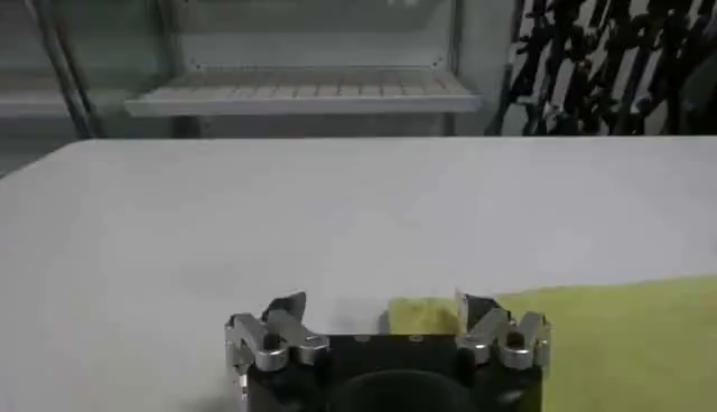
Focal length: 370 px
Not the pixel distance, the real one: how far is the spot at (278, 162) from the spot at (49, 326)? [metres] 0.269m
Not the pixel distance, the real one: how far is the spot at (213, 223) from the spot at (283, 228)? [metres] 0.066m
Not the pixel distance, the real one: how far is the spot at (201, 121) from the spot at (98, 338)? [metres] 1.203m
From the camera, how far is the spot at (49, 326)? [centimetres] 23.1cm
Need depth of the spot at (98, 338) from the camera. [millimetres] 222mm
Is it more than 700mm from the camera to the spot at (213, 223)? no
